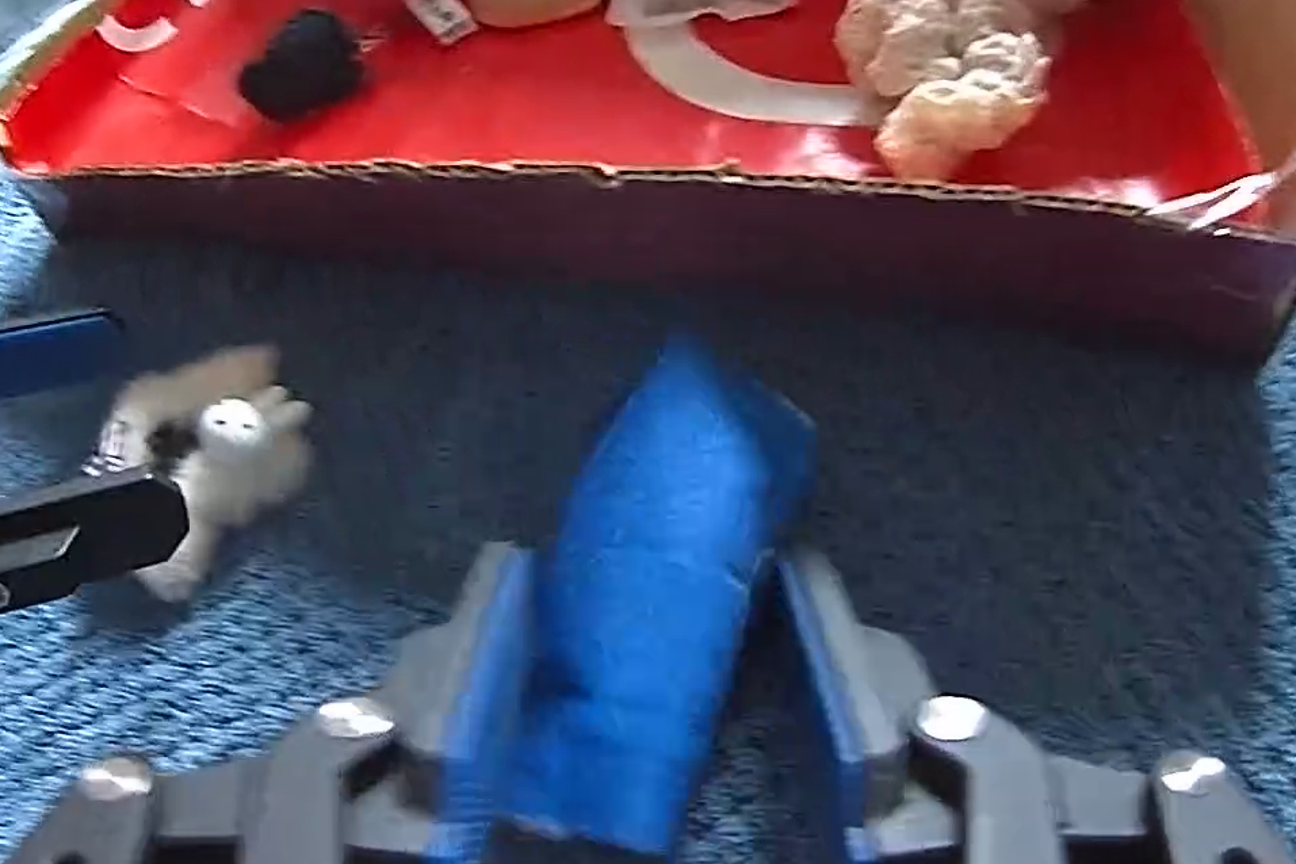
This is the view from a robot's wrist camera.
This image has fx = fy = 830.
[INFO] the blue bedspread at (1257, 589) distance from lens (millimetres): 106
[INFO] the blue sponge width (real) (millimetres): 30
